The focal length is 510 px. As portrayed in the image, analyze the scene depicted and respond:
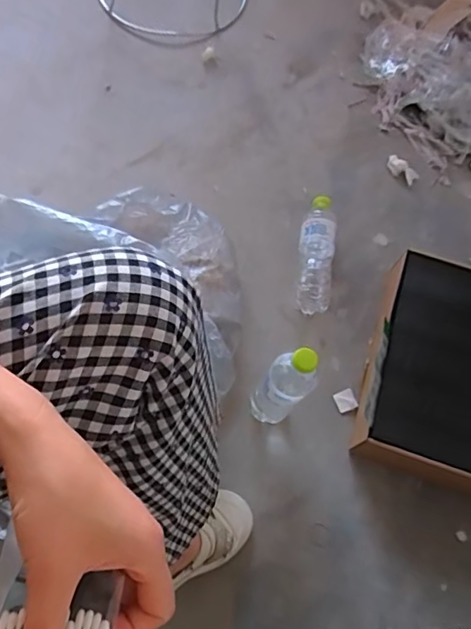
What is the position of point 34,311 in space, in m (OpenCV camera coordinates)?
(-0.120, -0.001, 0.295)

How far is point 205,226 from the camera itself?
0.887 metres

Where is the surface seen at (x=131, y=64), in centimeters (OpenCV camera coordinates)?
(-22.8, -53.3, 112.6)

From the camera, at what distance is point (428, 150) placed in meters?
1.083

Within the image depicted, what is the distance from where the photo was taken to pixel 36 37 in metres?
1.137

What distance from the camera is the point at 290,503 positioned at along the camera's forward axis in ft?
2.620

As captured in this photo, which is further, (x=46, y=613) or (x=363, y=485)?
(x=363, y=485)

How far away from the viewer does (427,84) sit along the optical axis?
3.577ft

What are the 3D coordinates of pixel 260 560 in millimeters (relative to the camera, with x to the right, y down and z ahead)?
(37, 376, 768)

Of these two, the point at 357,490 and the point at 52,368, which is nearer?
the point at 52,368

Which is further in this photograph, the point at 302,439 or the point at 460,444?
the point at 302,439

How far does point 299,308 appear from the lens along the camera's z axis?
92.5cm

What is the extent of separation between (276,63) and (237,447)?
807mm

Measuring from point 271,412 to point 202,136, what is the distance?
1.938ft

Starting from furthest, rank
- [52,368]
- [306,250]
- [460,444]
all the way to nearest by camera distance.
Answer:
[306,250]
[460,444]
[52,368]

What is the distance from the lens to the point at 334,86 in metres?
1.130

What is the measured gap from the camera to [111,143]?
1.062m

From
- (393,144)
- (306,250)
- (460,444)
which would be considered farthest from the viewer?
(393,144)

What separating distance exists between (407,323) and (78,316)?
0.668 m

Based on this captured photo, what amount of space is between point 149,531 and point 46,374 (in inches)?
4.30

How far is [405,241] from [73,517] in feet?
2.926

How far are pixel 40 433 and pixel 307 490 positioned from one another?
0.650 meters

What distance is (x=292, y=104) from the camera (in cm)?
108.3
